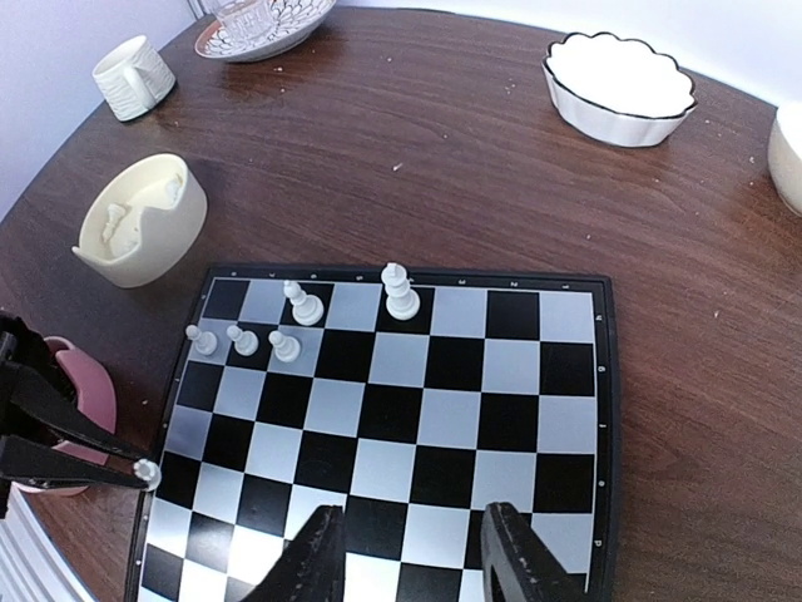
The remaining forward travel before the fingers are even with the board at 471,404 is 11.7cm.
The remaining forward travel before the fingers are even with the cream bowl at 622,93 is 32.2cm.
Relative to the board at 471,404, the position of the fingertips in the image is lower.
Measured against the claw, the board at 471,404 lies right.
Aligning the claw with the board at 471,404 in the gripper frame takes 3.2cm right and 5.4cm down.
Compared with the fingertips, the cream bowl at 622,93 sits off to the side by 20.0cm right.
